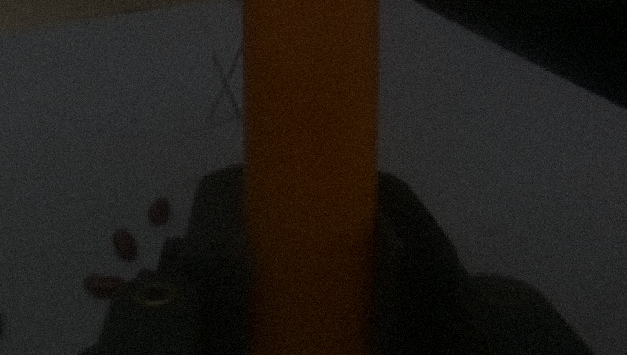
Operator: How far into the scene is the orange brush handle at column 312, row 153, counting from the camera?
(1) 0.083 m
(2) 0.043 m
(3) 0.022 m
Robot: (1)
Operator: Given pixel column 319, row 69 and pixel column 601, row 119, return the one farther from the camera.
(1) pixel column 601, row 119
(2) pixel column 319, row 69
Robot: (1)
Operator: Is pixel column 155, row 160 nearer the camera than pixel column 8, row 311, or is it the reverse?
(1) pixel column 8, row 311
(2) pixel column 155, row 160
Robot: (1)
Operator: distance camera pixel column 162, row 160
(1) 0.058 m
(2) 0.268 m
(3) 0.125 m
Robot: (2)
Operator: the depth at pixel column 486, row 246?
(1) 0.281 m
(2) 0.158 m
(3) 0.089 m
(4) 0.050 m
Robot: (1)
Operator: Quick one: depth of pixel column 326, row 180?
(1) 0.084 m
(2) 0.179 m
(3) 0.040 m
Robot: (1)
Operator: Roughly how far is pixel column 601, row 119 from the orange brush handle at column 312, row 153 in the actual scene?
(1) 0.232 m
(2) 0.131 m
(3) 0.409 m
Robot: (3)
